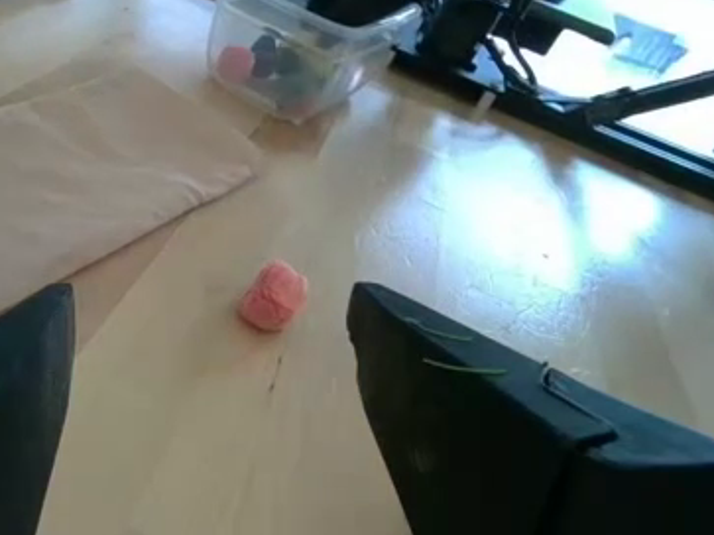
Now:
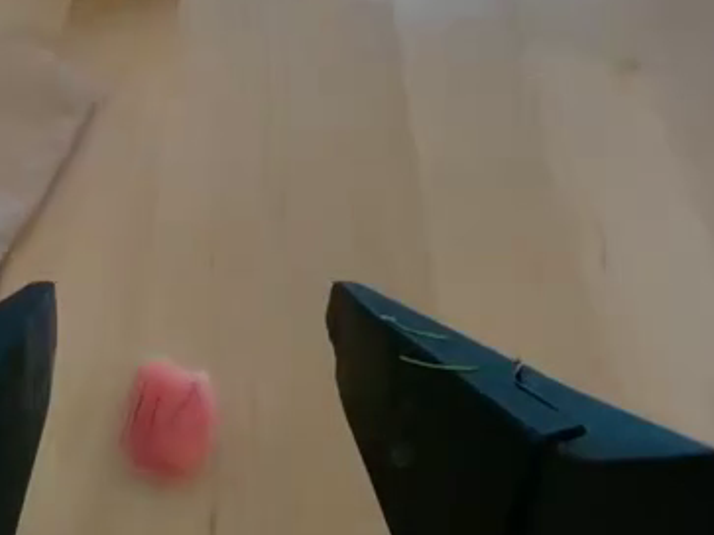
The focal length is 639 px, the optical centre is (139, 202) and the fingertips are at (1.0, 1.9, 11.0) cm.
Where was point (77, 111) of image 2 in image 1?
[251, 166]
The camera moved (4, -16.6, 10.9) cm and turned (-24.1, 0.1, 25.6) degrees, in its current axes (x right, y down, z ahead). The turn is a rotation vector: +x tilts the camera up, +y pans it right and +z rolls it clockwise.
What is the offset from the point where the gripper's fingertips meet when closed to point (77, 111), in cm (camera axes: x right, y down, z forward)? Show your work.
Match in image 1: (251, 166)
Lens distortion: small
Corrected for the turn = (251, 166) rotated by (24.1, -0.1, -25.6) degrees = (170, -173)
Shift in y = -173 − 111 = -284 px
Pixels from centre = -173 − 202 = -375 px
Depth = (focal length × move down − pixels from centre × move ahead) / shift = (639 × (-16.6) − (-375) × 10.9) / (-284) = (-10607.4 − (-4087.5)) / (-284) = -6519.9 / (-284) = 23.0 cm
Right of the camera = (x − centre x) × depth / focal length = (77 − 139) × 23.0 / 639 = -2.2 cm
Down from the camera = (y − centre y) × depth / focal length = (111 − 202) × 23.0 / 639 = -3.3 cm
Offset = (right, down, depth) − fingertips = (-2.2, -3.3, 23.0) − (1.0, 1.9, 11.0) = (-3.2, -5.2, 12.0) cm
If I closed now, would that point be between the fingertips? no
